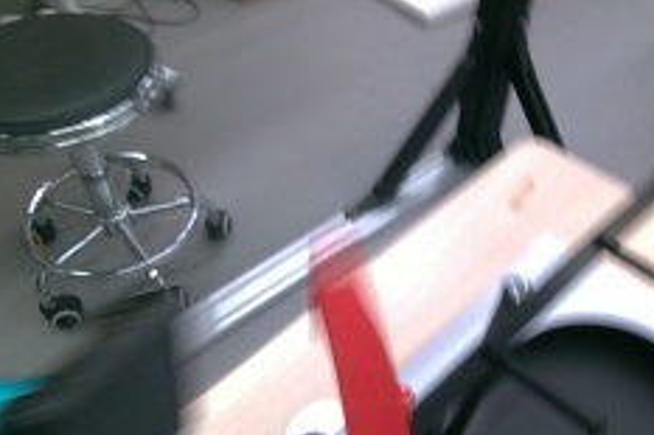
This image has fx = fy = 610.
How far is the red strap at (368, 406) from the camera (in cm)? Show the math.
Real size ≈ 1.9 cm
Opposite edges: (343, 412), (412, 397)
Size in pixels = √((412 − 343)² + (412 − 397)²) = 71 px
Depth = focal length × real size / size in pixels = 610 × 1.9 / 71 = 16.3 cm
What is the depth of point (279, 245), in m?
1.289
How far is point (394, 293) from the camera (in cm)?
45.9
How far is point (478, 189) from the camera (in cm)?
53.4
